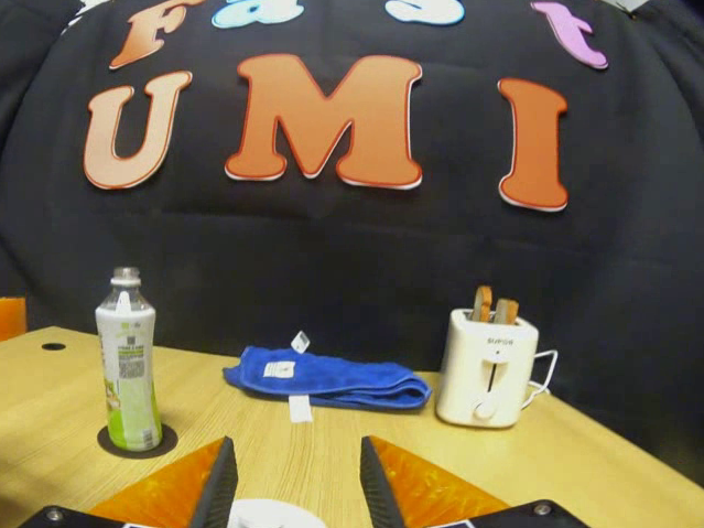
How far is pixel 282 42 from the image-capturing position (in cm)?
59.7

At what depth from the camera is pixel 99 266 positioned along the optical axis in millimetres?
601

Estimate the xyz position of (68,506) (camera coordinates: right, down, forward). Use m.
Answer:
(-0.200, 0.204, 0.132)

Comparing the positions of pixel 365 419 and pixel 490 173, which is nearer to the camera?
pixel 365 419

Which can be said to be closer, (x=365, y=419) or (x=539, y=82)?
(x=365, y=419)

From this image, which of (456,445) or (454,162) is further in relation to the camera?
(454,162)

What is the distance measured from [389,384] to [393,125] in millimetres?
472

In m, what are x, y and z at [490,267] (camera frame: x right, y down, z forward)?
(0.242, 0.003, 0.578)

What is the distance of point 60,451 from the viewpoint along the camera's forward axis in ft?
0.65

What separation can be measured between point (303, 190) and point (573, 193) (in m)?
0.50

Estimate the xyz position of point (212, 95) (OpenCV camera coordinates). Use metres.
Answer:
(-0.261, -0.391, 0.591)

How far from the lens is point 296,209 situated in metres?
0.59

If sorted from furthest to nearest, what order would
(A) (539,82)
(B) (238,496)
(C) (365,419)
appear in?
1. (A) (539,82)
2. (C) (365,419)
3. (B) (238,496)

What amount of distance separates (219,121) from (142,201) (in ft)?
0.77

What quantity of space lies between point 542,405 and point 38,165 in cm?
125.0

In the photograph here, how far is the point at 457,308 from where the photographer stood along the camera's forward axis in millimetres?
586

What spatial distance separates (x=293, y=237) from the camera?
591mm

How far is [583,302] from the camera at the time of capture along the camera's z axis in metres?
0.56

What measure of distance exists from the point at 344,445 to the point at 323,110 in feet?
1.92

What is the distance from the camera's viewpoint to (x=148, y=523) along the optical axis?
61 millimetres

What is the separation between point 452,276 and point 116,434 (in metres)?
0.54

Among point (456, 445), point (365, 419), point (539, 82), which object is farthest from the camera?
point (539, 82)

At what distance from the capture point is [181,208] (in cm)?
59.5
